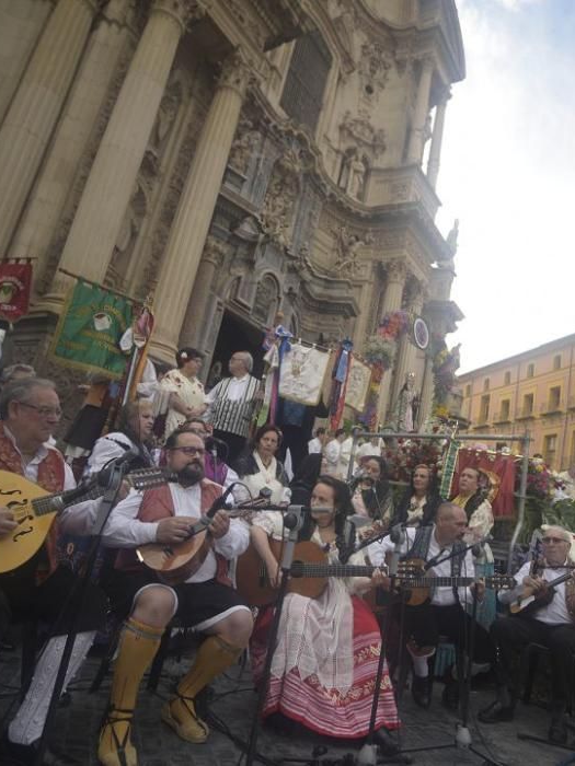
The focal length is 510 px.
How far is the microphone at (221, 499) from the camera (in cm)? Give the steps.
Edges: (234, 485), (206, 517)
True size across the line of sight: about 23.0 cm
Apparent size = sqrt((234 - 206)^2 + (517 - 485)^2) = 43 px
Distance from the camera = focal length * true size / apparent size = 510 * 23.0 / 43 = 272.8 cm
